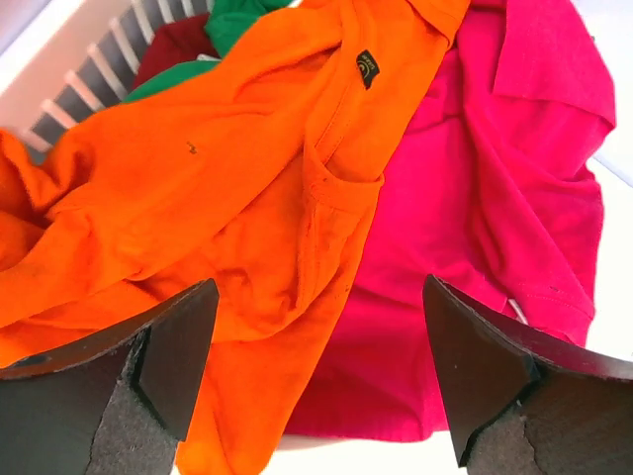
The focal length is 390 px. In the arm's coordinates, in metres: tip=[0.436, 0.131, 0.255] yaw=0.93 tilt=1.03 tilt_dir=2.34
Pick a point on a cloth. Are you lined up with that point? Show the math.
Cloth: pixel (152, 200)
Going straight down, the gripper lands at: (282, 288)
Offset right in the image ≈ -0.077 m
Offset up in the image ≈ 0.052 m
Image right, in the arm's axes = (cos(yaw), sin(yaw)) = (cos(0.93), sin(0.93)) = (0.598, 0.802)
Image up, in the arm's axes = (-sin(yaw), cos(yaw)) = (-0.802, 0.598)
Move = offset right × image right + offset up × image up = -0.077 × (0.598, 0.802) + 0.052 × (-0.802, 0.598) = (-0.088, -0.031) m
New position = tip + move = (0.436, 0.131) + (-0.088, -0.031) = (0.348, 0.100) m
Length of the move = √((-0.088)² + (-0.031)²) = 0.093 m
Lined up (within 0.02 m)? 0.093 ≥ 0.02, so no
